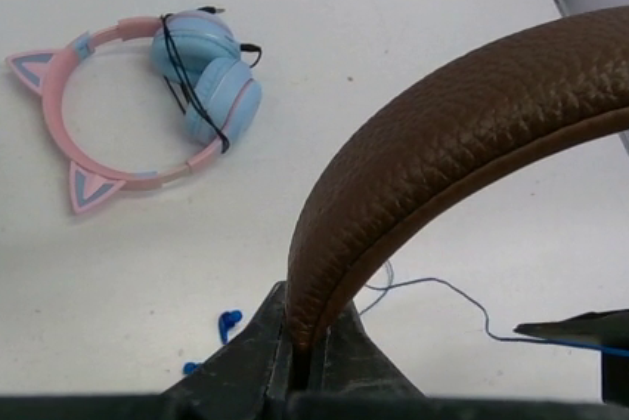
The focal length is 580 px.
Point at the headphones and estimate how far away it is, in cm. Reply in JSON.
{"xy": [194, 49], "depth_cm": 55.9}
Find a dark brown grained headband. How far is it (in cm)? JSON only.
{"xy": [561, 85], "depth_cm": 7.9}
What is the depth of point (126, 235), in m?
0.55
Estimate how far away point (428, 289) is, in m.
0.63
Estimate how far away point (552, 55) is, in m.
0.08
